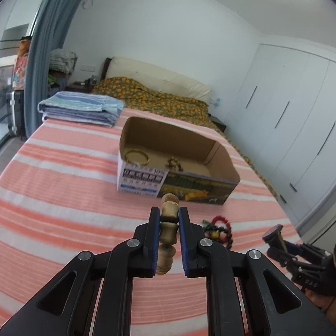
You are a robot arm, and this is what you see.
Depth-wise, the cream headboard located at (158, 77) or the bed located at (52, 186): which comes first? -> bed
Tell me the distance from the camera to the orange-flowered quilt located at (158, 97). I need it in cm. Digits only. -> 212.4
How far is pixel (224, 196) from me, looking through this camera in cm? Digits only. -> 37.7
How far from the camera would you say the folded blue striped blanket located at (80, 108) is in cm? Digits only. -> 46.5
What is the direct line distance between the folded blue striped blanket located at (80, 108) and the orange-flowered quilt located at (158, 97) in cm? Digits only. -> 185.4
